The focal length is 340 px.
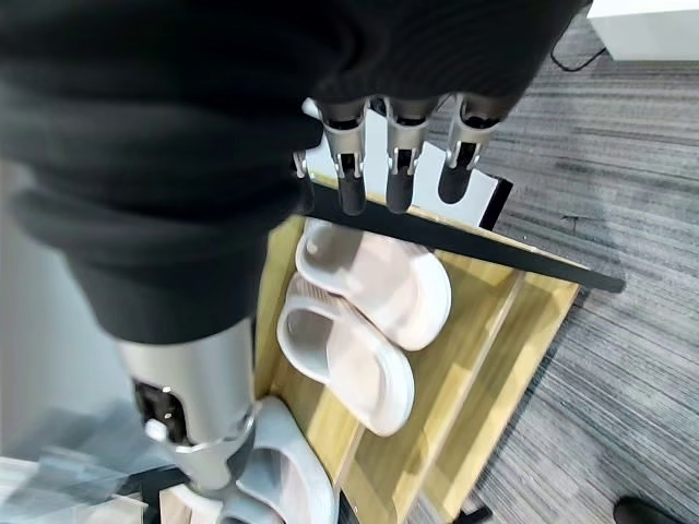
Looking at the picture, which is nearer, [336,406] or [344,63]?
[344,63]

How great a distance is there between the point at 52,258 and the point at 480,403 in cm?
63.3

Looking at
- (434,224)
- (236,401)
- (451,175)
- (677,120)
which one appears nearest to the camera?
(236,401)

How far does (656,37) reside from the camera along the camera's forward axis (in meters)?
0.465

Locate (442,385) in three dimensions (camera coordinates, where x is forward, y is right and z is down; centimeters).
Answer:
(45.6, 14.7, 14.7)

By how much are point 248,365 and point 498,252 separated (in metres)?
0.312

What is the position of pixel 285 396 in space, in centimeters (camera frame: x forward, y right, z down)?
(46.7, -6.5, 16.6)

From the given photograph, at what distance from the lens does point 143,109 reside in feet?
0.147

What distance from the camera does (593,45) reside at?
59.5 centimetres

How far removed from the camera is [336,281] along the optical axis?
35.0 centimetres

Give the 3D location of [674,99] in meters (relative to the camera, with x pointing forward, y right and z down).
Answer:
(0.499, 0.509, -0.262)

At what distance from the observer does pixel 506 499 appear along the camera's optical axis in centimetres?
64.2

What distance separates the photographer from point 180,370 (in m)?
0.063

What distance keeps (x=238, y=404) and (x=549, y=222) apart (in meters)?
0.711

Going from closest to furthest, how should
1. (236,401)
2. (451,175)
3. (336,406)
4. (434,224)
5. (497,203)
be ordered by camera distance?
(236,401) < (451,175) < (434,224) < (336,406) < (497,203)

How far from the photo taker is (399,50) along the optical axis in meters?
0.061

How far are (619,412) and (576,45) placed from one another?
2.093 ft

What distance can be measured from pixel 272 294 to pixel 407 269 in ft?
0.726

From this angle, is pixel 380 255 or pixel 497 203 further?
pixel 497 203

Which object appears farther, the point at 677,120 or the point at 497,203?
the point at 497,203

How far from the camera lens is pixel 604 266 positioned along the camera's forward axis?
558 millimetres

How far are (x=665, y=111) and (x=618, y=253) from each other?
0.221m

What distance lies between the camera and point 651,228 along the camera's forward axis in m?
0.515
